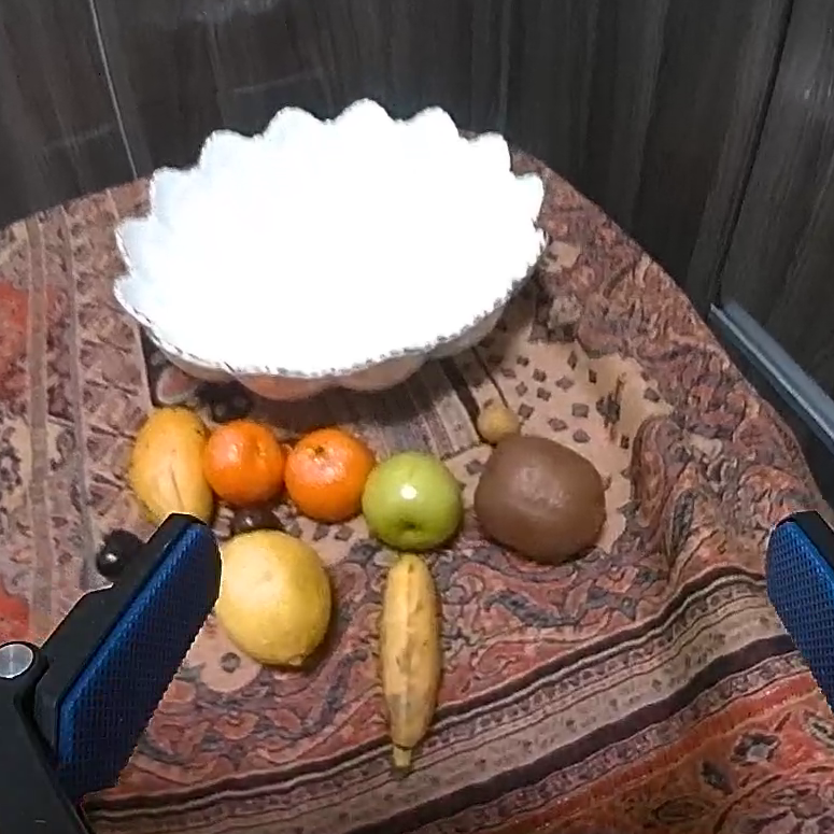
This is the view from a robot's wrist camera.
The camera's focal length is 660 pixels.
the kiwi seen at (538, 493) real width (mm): 62
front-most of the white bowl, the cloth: cloth
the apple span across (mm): 47
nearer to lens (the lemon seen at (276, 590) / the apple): lemon
